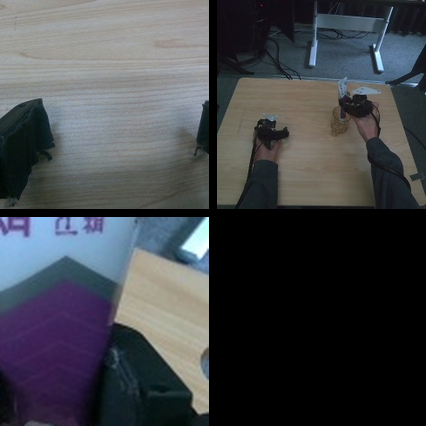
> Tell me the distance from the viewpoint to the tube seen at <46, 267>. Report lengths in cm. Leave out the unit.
7.5
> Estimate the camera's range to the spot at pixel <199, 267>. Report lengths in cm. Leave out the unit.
141.1
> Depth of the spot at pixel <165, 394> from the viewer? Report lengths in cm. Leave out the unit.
7.8
